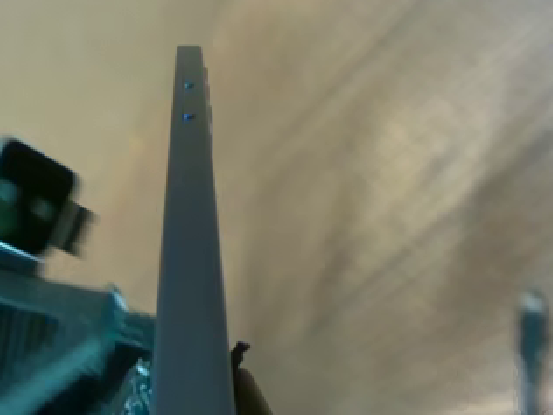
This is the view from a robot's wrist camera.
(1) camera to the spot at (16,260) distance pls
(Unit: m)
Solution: approximately 0.218 meters
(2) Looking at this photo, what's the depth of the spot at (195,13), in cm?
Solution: approximately 52.7 centimeters
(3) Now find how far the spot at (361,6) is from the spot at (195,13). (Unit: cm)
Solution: approximately 21.5 centimeters
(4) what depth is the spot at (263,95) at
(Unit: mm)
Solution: approximately 441 millimeters
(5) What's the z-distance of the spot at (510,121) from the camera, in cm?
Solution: approximately 28.4 centimeters
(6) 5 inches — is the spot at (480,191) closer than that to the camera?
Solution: no
